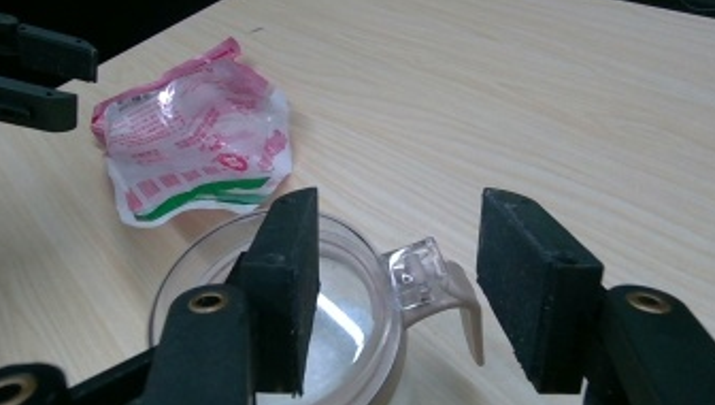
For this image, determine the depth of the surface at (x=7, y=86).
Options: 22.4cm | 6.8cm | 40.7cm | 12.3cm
22.4cm

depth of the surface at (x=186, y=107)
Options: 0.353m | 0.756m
0.353m

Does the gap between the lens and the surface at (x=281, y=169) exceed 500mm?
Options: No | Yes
No

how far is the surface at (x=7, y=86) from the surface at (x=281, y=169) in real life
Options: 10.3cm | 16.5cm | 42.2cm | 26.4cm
16.5cm

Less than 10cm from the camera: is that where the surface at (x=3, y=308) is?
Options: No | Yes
No

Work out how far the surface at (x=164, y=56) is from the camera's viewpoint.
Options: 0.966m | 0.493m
0.493m

